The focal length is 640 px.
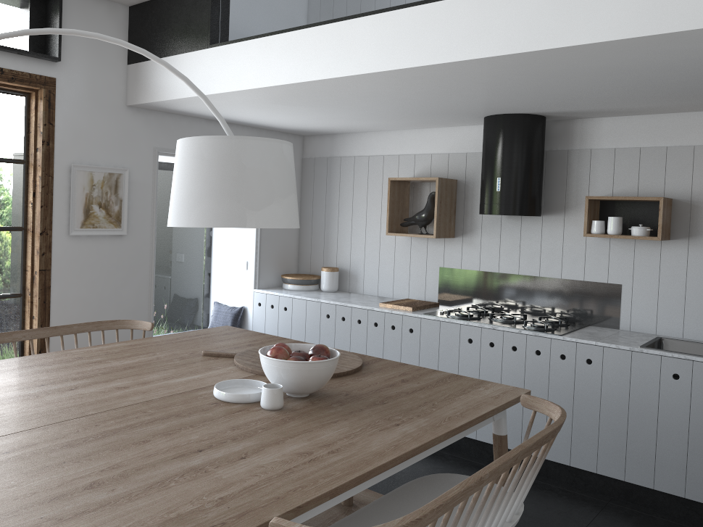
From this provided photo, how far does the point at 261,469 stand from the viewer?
1766 millimetres

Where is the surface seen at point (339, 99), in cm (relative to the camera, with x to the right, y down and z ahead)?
(-8, -102, 393)

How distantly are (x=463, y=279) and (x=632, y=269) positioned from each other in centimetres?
120

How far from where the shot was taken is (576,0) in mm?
2540

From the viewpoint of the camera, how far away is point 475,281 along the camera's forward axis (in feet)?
16.2

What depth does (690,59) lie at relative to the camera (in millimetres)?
2739

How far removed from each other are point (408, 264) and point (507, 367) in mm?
1372

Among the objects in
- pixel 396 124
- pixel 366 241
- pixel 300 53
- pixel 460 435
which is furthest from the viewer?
pixel 366 241

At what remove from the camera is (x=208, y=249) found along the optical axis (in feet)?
19.3

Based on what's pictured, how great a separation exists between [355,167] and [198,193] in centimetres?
369

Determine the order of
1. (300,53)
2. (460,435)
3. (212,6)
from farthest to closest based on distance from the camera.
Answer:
(212,6) → (300,53) → (460,435)

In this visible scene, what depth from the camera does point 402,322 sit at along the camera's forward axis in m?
4.67

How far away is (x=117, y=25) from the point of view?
14.1ft

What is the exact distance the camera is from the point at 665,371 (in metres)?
3.66

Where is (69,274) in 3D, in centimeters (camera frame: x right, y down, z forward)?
(-188, 7, 418)

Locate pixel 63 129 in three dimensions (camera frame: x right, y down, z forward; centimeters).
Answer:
(-188, -87, 405)

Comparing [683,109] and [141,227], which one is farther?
[141,227]

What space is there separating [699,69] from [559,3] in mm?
803

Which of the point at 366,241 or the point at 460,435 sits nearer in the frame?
the point at 460,435

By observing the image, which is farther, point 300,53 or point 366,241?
point 366,241

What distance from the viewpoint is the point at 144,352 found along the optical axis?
304cm

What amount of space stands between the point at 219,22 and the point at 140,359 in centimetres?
219

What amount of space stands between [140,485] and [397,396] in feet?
3.80
